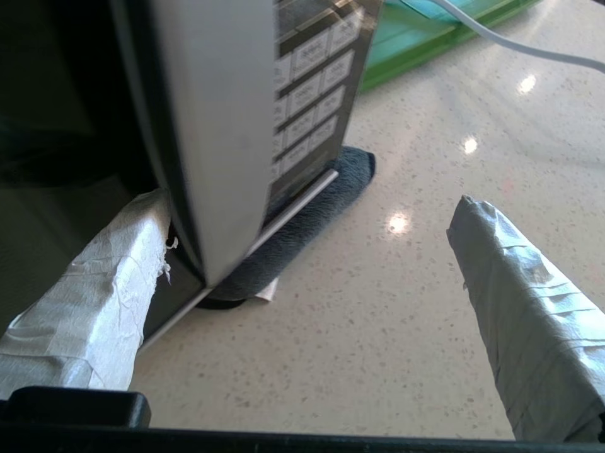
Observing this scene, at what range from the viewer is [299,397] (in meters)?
0.231

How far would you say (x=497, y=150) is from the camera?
1.202ft

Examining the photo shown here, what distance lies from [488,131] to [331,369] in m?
0.265

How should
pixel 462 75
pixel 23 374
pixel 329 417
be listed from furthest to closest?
pixel 462 75 > pixel 329 417 > pixel 23 374

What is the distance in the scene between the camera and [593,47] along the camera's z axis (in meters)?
0.442

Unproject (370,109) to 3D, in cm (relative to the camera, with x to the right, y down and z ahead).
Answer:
(6.0, -10.6, 36.7)

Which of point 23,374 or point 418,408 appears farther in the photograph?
point 418,408

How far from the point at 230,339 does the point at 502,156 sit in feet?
0.919

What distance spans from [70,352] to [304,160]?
0.157 m

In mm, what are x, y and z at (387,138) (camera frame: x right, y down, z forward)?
(72, -77, 353)

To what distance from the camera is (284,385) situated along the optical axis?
0.766 feet

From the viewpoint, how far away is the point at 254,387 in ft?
0.758

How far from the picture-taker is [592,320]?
0.275 ft

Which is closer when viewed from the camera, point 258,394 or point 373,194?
point 258,394

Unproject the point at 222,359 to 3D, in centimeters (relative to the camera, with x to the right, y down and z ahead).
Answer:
(-4.8, 7.9, 23.7)

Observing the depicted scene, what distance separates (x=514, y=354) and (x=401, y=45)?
1.127 feet

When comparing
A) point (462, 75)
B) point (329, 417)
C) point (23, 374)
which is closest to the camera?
point (23, 374)

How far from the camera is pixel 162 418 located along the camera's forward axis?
0.217 m

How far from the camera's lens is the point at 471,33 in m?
0.416

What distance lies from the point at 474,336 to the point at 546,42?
1.146ft

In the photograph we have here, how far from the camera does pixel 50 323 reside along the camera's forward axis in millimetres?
75

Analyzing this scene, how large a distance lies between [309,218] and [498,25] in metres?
0.346

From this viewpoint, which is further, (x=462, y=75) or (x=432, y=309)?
(x=462, y=75)
